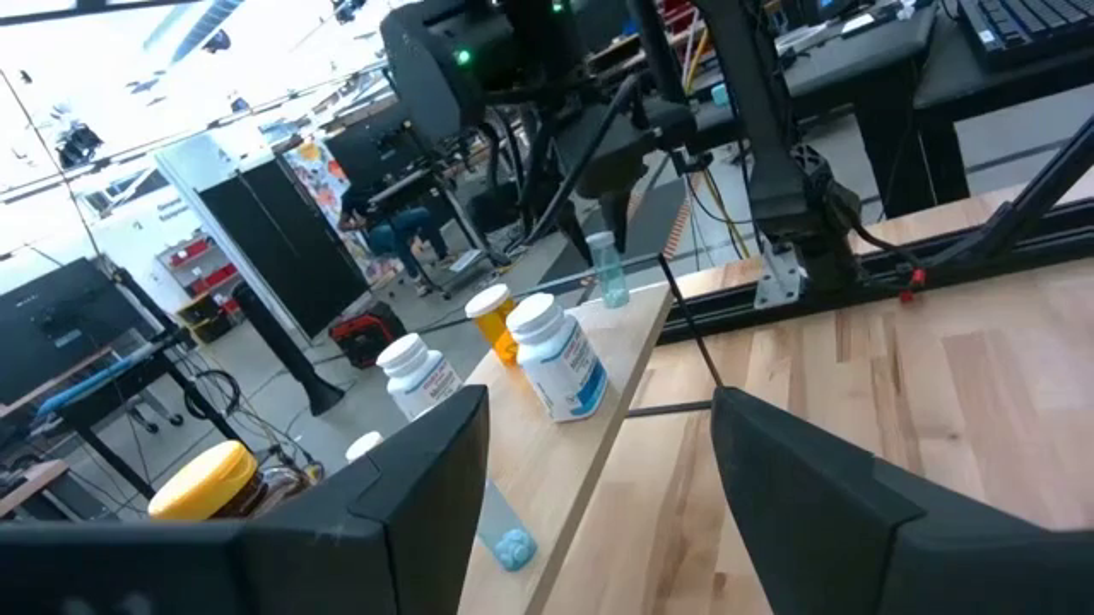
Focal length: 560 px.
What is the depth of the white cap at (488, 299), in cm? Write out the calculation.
Physical span ≈ 4.4 cm
Endpoints: (467, 313), (507, 287)
Span in pixels = √((507 - 467)² + (313 - 287)²) = 48 px
Distance from the camera = focal length × physical span / span in pixels = 560 × 4.4 / 48 = 51.3 cm
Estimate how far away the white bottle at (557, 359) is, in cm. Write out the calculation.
Physical span ≈ 9.0 cm
Endpoints: (523, 302), (590, 413)
Span in pixels = √((590 - 523)² + (413 - 302)²) = 130 px
Distance from the camera = focal length × physical span / span in pixels = 560 × 9.0 / 130 = 38.8 cm
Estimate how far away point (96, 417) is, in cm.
272.2
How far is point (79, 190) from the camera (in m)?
4.17
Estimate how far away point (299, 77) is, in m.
4.88
